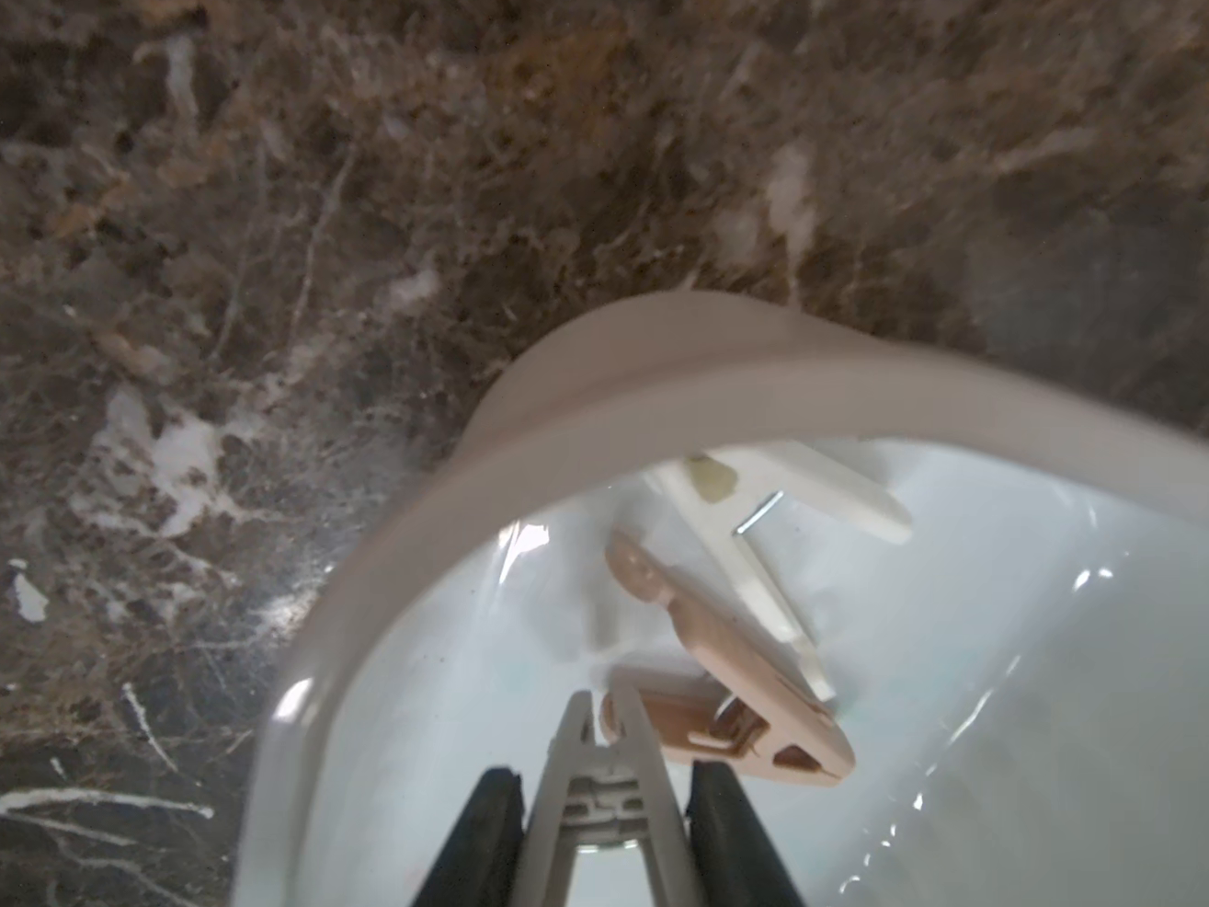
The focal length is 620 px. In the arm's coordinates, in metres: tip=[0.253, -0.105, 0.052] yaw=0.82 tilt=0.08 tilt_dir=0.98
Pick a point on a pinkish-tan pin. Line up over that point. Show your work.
Pinkish-tan pin: at (729, 664)
Going straight down, the gripper lands at: (597, 614)
Offset right in the picture ≈ 0.026 m
Offset up in the picture ≈ -0.004 m
Picture right, in the arm's axes = (cos(yaw), sin(yaw)) = (cos(0.82), sin(0.82)) = (0.682, 0.731)
Picture up, in the arm's axes = (-sin(yaw), cos(yaw)) = (-0.731, 0.682)
Move = offset right × picture right + offset up × picture up = 0.026 × (0.682, 0.731) + (-0.004) × (-0.731, 0.682) = (0.021, 0.016) m
Target = tip + move = (0.253, -0.105) + (0.021, 0.016) = (0.274, -0.089) m
Length of the move = √(0.021² + 0.016²) = 0.026 m
Lined up before moving (within 0.02 m)? 0.026 ≥ 0.02, so no
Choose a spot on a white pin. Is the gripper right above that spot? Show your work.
White pin: at (826, 493)
Going straight down, the gripper lands at: (597, 614)
Offset right in the picture ≈ 0.039 m
Offset up in the picture ≈ 0.034 m
Picture right, in the arm's axes = (cos(yaw), sin(yaw)) = (cos(0.82), sin(0.82)) = (0.682, 0.731)
Picture up, in the arm's axes = (-sin(yaw), cos(yaw)) = (-0.731, 0.682)
Move = offset right × picture right + offset up × picture up = 0.039 × (0.682, 0.731) + 0.034 × (-0.731, 0.682) = (0.002, 0.052) m
Target = tip + move = (0.253, -0.105) + (0.002, 0.052) = (0.255, -0.053) m
Length of the move = √(0.002² + 0.052²) = 0.052 m
Lined up (within 0.02 m)? 0.052 ≥ 0.02, so no
